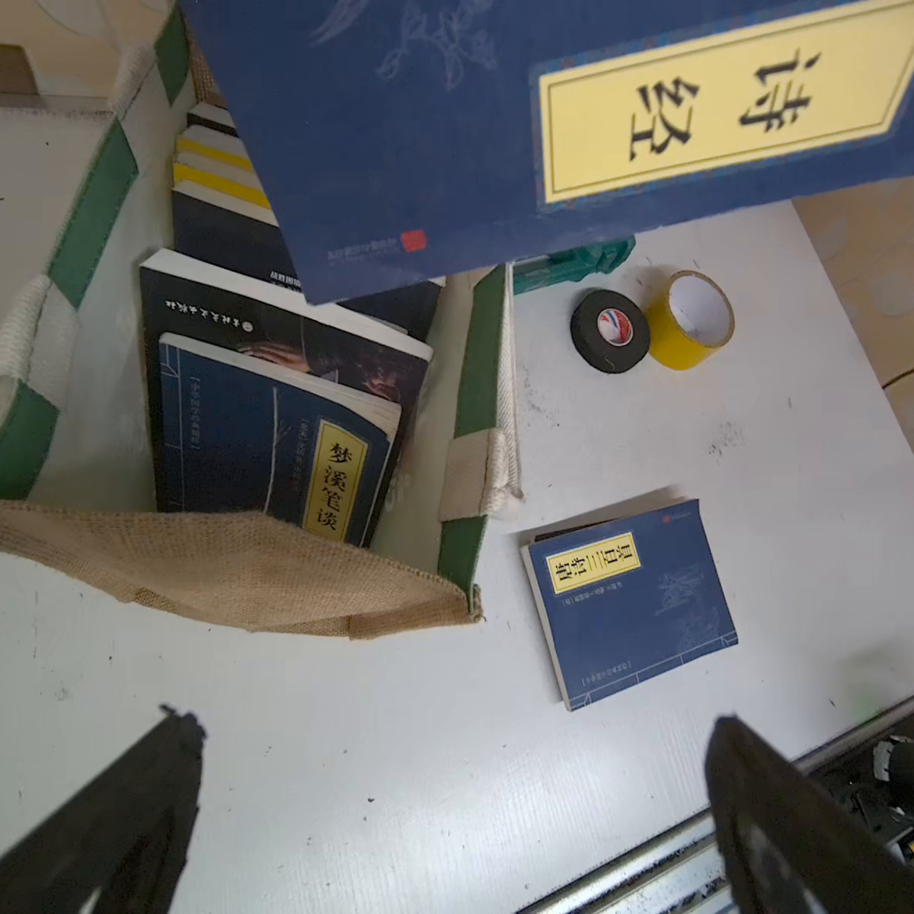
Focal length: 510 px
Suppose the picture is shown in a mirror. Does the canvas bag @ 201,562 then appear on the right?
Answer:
yes
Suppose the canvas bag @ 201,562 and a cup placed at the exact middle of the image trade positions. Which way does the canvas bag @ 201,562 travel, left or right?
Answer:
right
